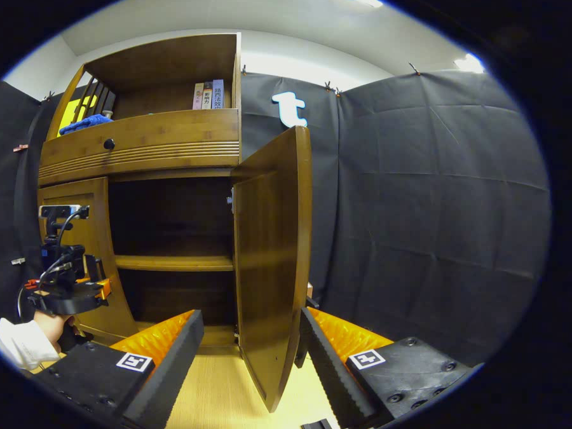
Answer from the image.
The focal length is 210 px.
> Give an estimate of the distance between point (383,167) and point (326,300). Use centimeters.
It comes to 91.7 cm.
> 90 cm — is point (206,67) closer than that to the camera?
Yes.
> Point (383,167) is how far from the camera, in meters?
The depth is 0.876 m.
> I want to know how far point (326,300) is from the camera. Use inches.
45.3 in, roughly.
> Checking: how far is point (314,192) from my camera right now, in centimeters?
It's about 107.0 cm away.
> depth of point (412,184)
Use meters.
Estimated at 0.759 m.
